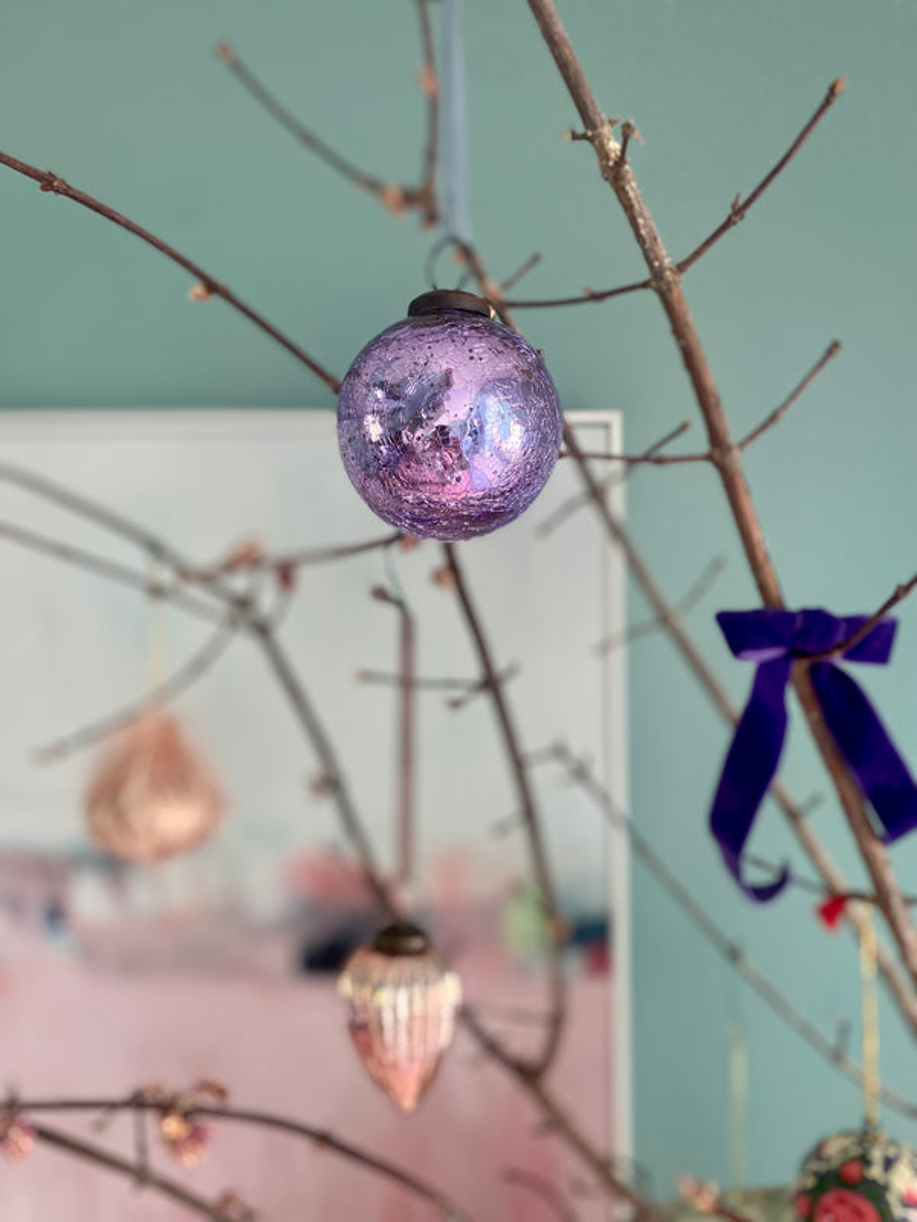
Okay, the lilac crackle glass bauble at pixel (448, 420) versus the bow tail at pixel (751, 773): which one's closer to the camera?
The lilac crackle glass bauble

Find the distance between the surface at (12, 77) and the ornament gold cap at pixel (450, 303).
280 millimetres

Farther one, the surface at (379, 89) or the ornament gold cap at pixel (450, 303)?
The surface at (379, 89)

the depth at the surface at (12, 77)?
683 millimetres

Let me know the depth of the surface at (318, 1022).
817 millimetres

